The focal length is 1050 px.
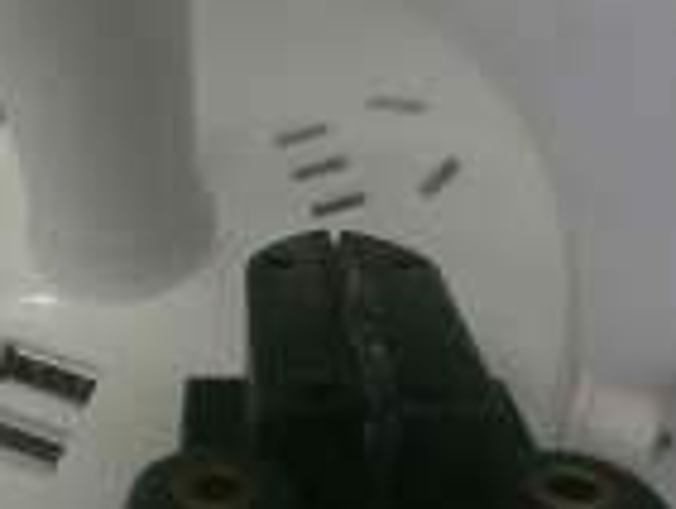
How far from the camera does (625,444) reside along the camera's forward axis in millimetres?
133

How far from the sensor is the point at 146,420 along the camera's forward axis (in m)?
0.119

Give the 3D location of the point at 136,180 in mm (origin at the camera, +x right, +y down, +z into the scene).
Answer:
(-23, -8, 115)

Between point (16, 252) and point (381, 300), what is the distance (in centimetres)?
5.9

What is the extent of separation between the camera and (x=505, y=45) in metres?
0.199

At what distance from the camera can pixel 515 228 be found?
139 mm

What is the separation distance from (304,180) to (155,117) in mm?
35

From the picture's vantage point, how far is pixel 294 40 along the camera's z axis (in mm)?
156

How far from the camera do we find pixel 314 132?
0.146 metres

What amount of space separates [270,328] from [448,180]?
61 millimetres

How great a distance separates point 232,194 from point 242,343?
0.074ft

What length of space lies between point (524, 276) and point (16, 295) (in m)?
0.064

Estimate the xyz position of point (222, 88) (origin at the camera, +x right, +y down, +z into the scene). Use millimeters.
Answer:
(-17, -24, 149)

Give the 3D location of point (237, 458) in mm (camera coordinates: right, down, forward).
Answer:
(-7, 15, 74)

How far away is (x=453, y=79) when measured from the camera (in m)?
0.154

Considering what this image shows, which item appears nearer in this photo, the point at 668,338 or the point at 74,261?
the point at 74,261

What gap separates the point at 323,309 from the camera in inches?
3.58

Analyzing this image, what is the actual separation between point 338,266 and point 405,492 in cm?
2.8

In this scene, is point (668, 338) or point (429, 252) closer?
point (429, 252)

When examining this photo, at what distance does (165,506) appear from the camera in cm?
6.9
